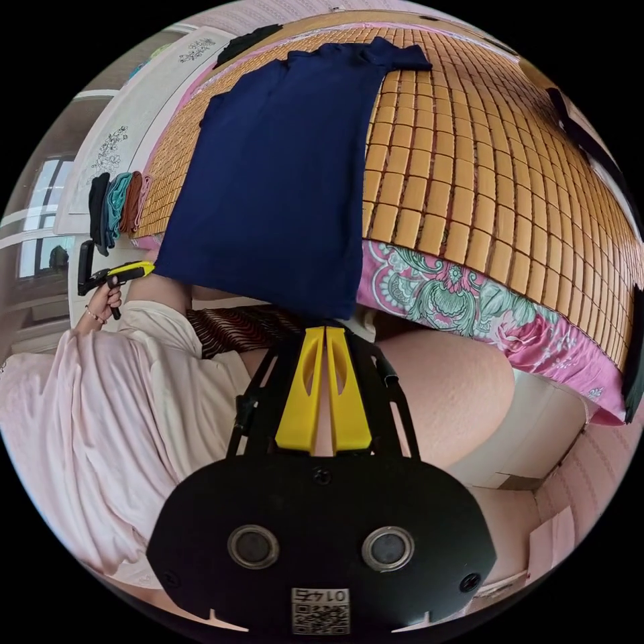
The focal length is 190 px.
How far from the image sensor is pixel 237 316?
0.362 m

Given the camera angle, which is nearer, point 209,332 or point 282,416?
point 282,416

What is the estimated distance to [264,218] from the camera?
0.186 metres

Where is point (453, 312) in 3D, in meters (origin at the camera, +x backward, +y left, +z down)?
(-0.144, -0.118, -0.015)

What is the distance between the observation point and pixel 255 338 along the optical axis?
31.9 centimetres

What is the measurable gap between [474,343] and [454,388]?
5.5 centimetres

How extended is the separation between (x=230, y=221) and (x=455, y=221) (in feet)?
0.822

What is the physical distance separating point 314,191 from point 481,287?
0.587 ft

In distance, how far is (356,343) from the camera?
0.334 ft

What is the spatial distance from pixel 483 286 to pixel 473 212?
0.209 ft

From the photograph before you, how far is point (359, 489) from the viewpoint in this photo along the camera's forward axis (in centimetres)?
4.0

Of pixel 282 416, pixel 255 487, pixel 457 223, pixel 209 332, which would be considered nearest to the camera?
pixel 255 487

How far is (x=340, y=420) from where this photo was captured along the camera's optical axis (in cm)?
6.5

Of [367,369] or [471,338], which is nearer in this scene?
[367,369]

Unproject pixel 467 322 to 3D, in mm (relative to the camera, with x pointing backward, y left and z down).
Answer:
(-142, -133, -6)

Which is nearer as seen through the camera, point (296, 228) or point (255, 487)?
point (255, 487)

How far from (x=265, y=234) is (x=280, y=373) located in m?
0.171

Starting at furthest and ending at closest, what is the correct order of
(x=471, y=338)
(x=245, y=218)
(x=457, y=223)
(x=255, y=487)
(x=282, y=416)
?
(x=245, y=218) → (x=471, y=338) → (x=457, y=223) → (x=282, y=416) → (x=255, y=487)

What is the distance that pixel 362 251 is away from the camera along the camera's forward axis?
0.156 m

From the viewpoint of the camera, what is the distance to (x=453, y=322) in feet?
0.491

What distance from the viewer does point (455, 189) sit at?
0.109 meters

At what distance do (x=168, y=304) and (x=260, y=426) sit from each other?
0.348 m

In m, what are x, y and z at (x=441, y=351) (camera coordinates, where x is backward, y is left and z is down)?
(-0.145, -0.104, 0.019)
